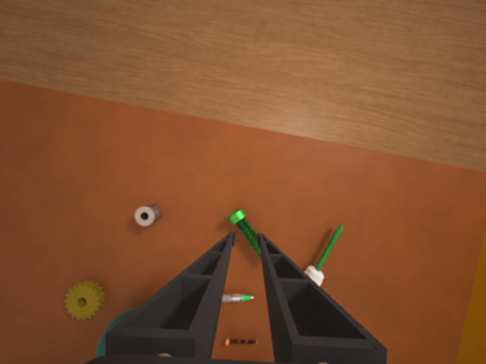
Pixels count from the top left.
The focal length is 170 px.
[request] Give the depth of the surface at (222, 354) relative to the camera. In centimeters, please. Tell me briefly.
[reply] The scene depth at the surface at (222, 354) is 25.7 cm.
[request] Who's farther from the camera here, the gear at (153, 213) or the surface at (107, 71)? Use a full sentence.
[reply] Comparing the gear at (153, 213) with the surface at (107, 71), the object at greater depth is the surface at (107, 71).
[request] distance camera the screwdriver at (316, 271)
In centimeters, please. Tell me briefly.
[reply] The screwdriver at (316, 271) sits 23.3 cm from the camera.
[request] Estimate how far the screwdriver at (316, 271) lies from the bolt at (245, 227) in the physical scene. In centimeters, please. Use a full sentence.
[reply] Taking depth into account, the bolt at (245, 227) and the screwdriver at (316, 271) are 11.1 cm apart.
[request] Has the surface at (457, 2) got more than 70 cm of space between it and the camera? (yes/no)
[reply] yes
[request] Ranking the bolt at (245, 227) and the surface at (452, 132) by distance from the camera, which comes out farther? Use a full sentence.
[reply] Measured from the camera, the farther of the bolt at (245, 227) and the surface at (452, 132) is the surface at (452, 132).
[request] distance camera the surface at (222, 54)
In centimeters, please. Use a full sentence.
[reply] Along the camera's viewing axis, the surface at (222, 54) is 119.2 cm out.
